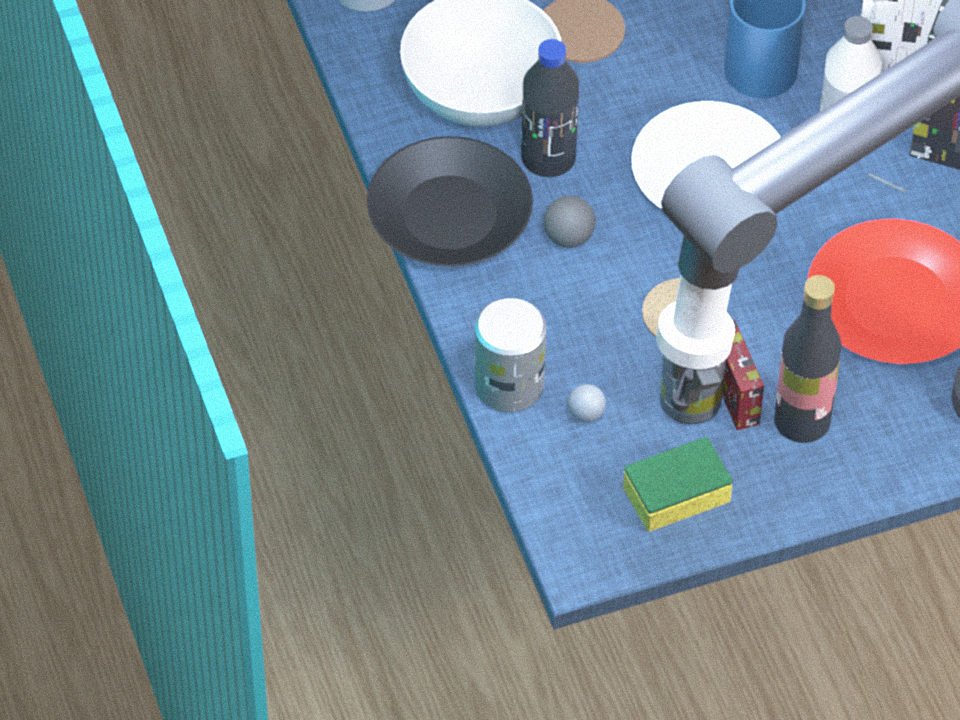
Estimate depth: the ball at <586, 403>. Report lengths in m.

The ball at <586, 403> sits about 3.94 meters away.

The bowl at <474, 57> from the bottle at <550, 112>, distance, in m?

Approximately 0.22 meters.

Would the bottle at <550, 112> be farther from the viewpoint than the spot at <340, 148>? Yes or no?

no

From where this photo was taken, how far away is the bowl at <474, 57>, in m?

4.26 meters or so.

